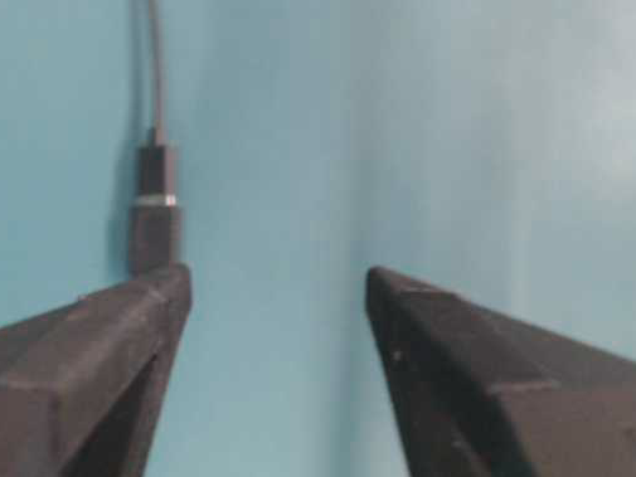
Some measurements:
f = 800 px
- can see the USB: yes
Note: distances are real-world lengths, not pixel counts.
- straight-line distance the spot at pixel (210, 88) to the spot at pixel (6, 311): 11.0 cm
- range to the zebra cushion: not visible
